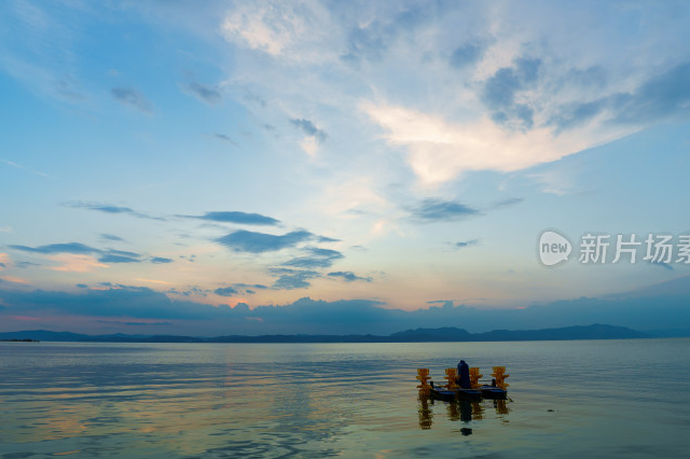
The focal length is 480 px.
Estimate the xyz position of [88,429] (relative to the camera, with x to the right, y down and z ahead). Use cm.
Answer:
(-1388, 1092, 2544)

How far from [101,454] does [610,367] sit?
81607 millimetres

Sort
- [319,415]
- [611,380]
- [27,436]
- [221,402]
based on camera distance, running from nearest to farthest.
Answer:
1. [27,436]
2. [319,415]
3. [221,402]
4. [611,380]

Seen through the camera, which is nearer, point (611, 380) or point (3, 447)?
point (3, 447)

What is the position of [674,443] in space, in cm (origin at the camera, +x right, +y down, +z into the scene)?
(1549, 1013, 2192)

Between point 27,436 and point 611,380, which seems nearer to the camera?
point 27,436

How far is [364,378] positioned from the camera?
62.6 meters

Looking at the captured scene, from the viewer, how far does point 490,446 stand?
21541 mm

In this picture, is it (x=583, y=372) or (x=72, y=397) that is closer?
(x=72, y=397)

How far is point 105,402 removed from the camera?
36998mm

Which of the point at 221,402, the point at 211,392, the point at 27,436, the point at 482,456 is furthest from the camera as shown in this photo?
the point at 211,392

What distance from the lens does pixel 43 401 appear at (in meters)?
37.0

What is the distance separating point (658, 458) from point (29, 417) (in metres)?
33.9

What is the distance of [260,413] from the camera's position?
31.9 m

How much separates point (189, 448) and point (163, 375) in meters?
51.9

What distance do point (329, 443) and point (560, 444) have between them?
1078 centimetres

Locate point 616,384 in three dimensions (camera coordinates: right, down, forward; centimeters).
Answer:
(2934, 1690, 5075)

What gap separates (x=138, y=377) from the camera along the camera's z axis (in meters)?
63.6

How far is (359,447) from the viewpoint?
69.6ft

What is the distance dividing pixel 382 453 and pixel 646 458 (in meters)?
10.9

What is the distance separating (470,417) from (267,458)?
16291 millimetres

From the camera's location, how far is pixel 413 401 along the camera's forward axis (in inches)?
1515

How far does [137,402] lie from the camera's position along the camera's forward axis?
37203 millimetres
